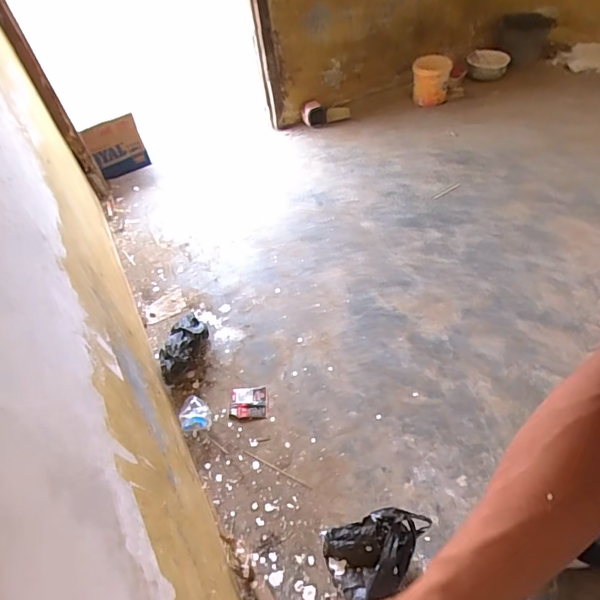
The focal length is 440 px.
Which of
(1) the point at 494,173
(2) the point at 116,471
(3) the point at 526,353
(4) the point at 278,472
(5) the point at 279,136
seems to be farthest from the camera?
(5) the point at 279,136

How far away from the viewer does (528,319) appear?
4.078ft

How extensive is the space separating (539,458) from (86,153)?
5.548 feet

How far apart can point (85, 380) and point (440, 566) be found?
1.467ft

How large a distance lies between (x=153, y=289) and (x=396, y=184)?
3.088 feet

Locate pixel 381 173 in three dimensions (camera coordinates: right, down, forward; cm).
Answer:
(31.4, -48.9, 170.4)

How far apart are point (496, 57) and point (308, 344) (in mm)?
1749

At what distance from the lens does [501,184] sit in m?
1.633

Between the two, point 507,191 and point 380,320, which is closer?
point 380,320

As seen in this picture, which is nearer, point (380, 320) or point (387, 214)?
point (380, 320)

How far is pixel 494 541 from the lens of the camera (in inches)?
13.01

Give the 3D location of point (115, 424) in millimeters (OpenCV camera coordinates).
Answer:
(-245, 165, 586)

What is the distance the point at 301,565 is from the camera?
91.8 cm

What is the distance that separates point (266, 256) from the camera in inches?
58.10

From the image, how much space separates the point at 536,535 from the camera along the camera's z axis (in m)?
0.326

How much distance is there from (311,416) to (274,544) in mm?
299

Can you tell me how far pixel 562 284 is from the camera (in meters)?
1.307

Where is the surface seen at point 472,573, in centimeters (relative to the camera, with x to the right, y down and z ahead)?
(12.7, 20.1, 32.7)

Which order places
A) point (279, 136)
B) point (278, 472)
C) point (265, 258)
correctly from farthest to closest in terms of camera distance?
point (279, 136) → point (265, 258) → point (278, 472)

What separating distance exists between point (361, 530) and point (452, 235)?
3.172 feet

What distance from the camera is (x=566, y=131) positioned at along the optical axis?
1.835 meters

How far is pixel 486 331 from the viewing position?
3.995 ft

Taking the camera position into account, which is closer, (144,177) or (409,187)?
(409,187)
